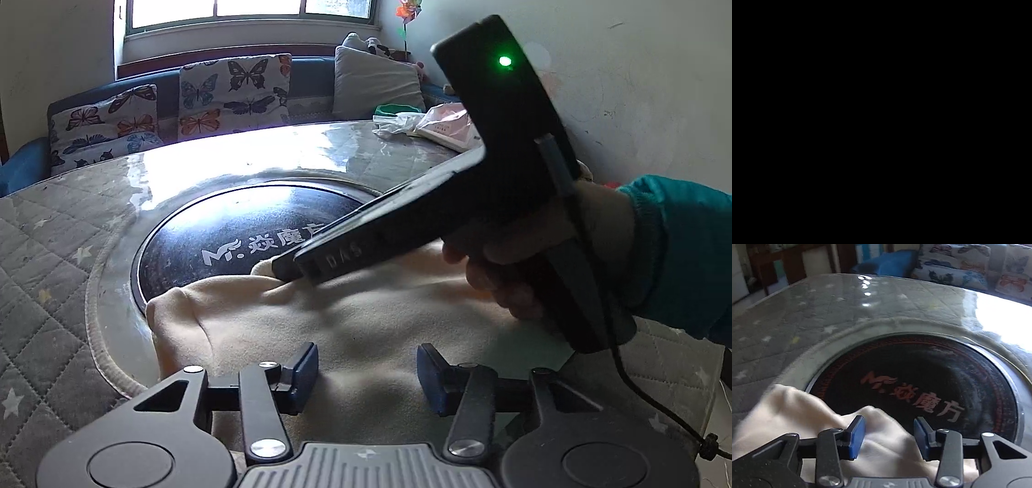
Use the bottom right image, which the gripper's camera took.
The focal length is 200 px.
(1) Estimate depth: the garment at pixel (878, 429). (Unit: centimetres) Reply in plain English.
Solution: The garment at pixel (878, 429) is at a depth of 15.0 centimetres.
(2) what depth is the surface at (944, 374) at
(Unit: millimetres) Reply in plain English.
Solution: Relative to the camera, the surface at (944, 374) sits at a depth of 222 millimetres.
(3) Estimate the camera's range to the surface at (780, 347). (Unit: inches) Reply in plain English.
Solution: The z-distance from the camera to the surface at (780, 347) is 12.0 inches.
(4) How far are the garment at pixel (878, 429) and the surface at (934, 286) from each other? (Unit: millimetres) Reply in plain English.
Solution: Taking depth into account, the garment at pixel (878, 429) and the surface at (934, 286) are 390 millimetres apart.
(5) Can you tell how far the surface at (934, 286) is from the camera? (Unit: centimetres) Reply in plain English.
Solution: The surface at (934, 286) sits 44.0 centimetres from the camera.
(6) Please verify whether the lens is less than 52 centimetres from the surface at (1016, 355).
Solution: Yes.
